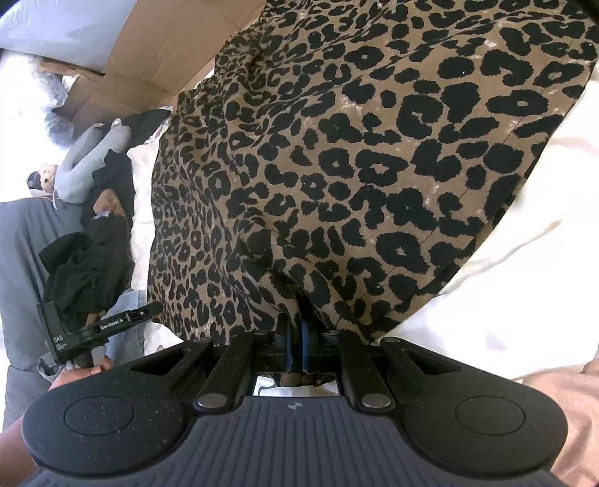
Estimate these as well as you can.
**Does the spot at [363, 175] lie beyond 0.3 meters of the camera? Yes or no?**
no

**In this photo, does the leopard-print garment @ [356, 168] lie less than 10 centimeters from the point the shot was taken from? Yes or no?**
no

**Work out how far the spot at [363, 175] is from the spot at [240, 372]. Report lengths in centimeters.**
roughly 13 centimeters

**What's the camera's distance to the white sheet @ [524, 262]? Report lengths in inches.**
roughly 4 inches

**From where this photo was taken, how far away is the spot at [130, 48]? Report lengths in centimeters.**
roughly 34 centimeters

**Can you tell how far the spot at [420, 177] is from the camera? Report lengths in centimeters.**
roughly 13 centimeters

